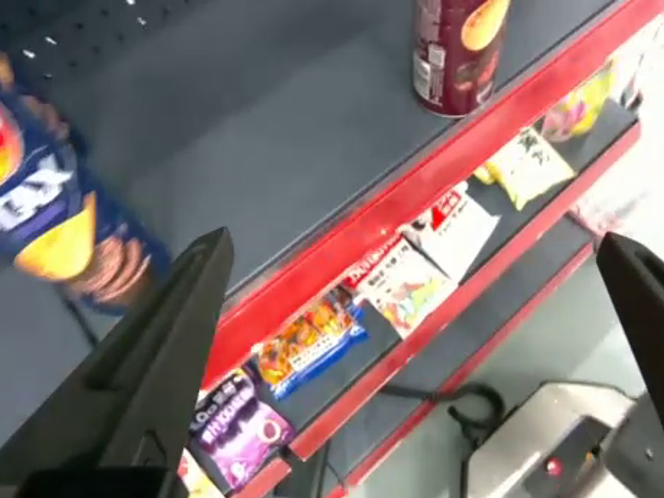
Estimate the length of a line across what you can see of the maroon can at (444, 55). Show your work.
True span ≈ 6.1 cm
Endpoints: (415, 54), (497, 59)
Apparent span = √((497 − 415)² + (59 − 54)²) = 82 px
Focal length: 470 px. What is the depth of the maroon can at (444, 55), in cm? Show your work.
Distance from the camera = focal length × true span ÷ apparent span = 470 × 6.1 ÷ 82 = 35.0 cm
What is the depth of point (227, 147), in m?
0.389
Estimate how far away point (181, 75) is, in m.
0.432
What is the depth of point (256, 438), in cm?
67.0
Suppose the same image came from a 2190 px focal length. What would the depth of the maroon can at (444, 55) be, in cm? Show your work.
Distance from the camera = focal length × true span ÷ apparent span = 2190 × 6.1 ÷ 82 = 162.9 cm
